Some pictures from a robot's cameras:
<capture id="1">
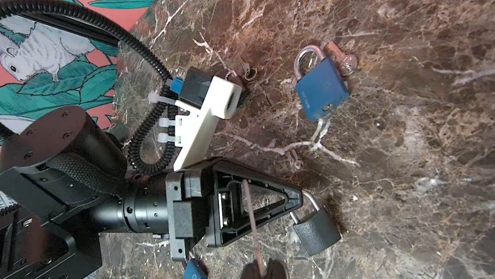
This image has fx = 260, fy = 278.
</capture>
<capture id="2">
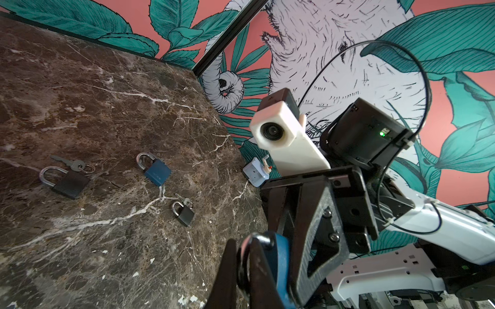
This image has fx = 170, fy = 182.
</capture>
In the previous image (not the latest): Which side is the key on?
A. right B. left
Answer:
A.
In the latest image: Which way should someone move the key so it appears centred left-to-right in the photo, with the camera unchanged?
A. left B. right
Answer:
B.
